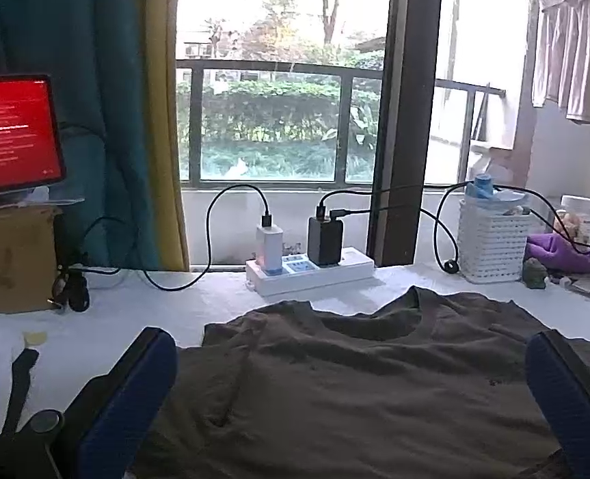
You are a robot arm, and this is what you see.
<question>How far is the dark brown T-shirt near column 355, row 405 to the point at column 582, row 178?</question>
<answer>Somewhere around 262.1 centimetres.</answer>
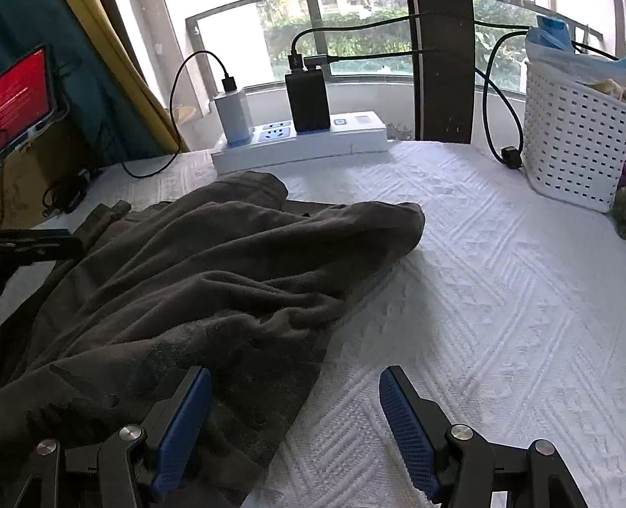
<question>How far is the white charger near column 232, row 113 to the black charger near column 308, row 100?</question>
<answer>Somewhere around 8.2 centimetres.</answer>
